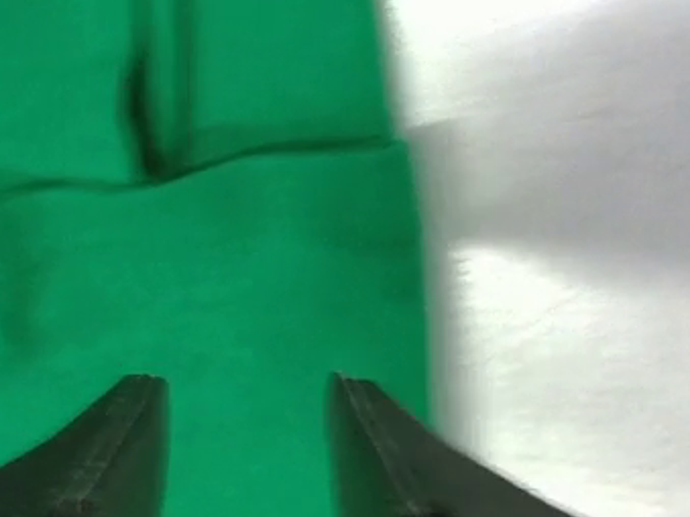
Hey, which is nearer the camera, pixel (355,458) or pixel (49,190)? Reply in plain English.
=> pixel (355,458)
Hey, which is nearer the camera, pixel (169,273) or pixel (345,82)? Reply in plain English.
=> pixel (345,82)
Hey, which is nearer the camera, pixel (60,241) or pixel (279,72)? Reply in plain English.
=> pixel (279,72)
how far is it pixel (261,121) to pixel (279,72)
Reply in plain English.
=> Roughly 1.2 centimeters in a straight line.
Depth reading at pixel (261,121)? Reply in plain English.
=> Somewhere near 18.0 centimeters.
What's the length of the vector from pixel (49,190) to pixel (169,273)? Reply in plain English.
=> I'd say 3.8 centimeters.
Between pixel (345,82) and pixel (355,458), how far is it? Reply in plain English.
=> Around 8.6 centimeters.
